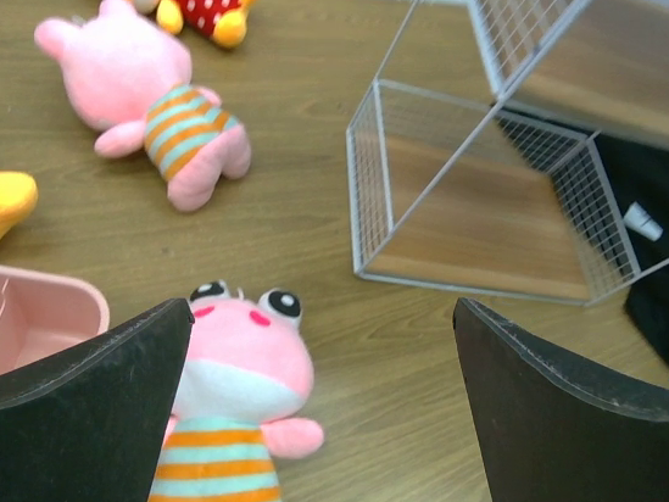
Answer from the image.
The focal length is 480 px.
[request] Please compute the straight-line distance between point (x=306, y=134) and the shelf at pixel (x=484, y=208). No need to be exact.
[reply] 23 cm.
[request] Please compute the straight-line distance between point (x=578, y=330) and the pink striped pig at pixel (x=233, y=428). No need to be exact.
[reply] 42 cm.
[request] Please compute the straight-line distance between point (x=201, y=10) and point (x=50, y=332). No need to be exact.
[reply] 38 cm.
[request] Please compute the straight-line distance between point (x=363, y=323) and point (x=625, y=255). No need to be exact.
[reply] 39 cm.
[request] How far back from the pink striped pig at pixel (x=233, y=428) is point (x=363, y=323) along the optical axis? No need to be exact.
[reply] 15 cm.
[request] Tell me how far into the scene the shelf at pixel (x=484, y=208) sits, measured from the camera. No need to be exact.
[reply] 57 cm.
